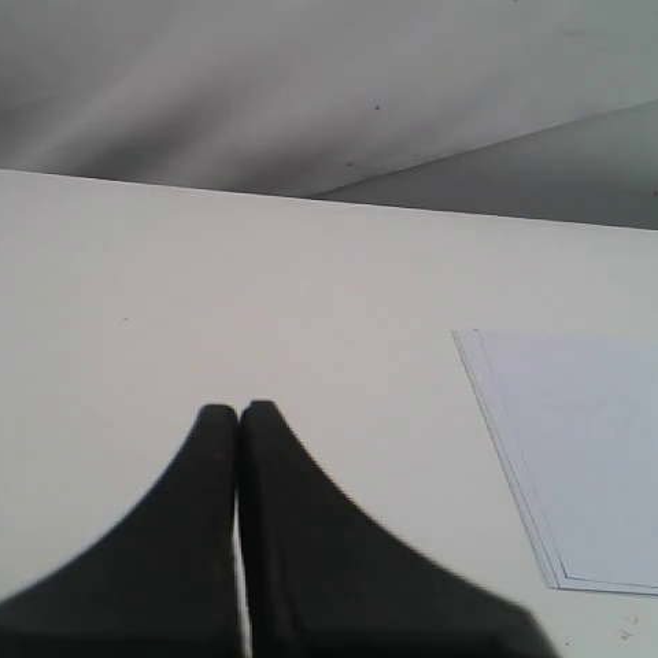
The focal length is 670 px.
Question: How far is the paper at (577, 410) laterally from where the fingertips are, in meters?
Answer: right by 0.212

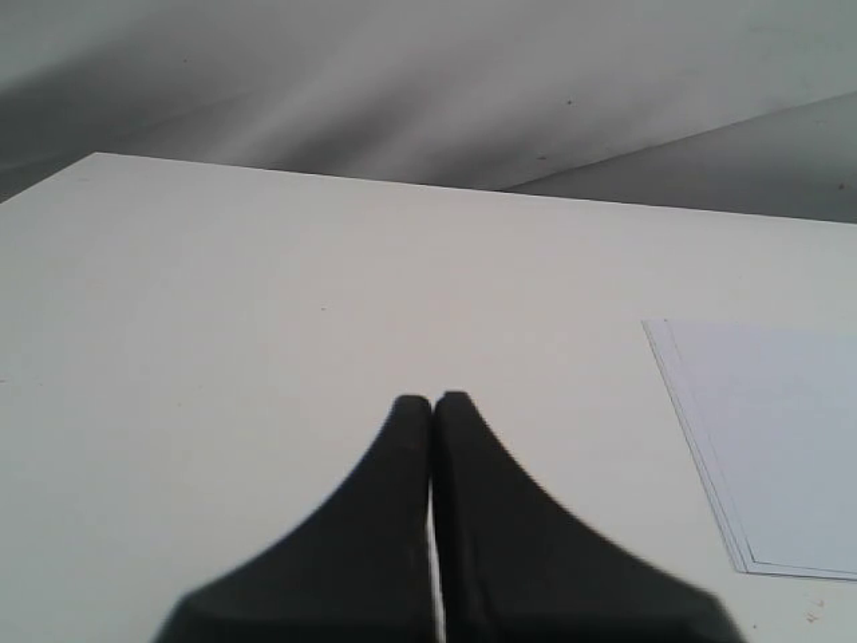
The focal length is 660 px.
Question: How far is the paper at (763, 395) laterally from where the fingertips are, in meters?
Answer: right by 0.214

